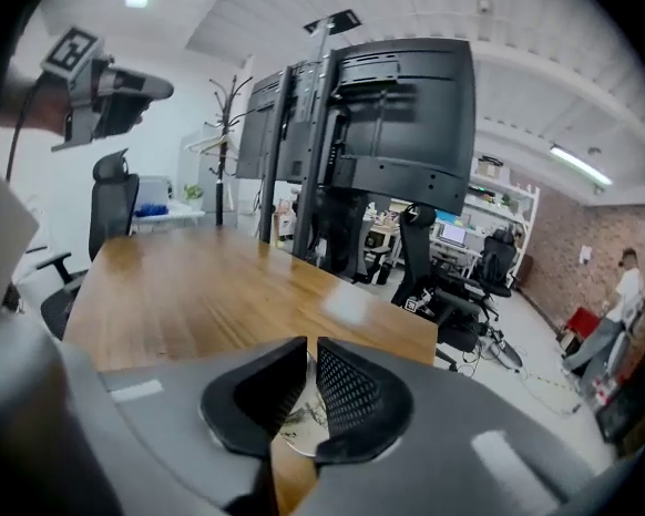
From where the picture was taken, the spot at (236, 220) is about 1.67 meters away.
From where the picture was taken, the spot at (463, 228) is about 2.01 meters away.
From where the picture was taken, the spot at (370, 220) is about 0.97 meters away.
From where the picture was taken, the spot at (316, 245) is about 1.13 meters away.
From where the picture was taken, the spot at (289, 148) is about 0.60 meters away.
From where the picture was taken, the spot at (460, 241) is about 2.03 meters away.
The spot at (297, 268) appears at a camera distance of 0.46 meters.
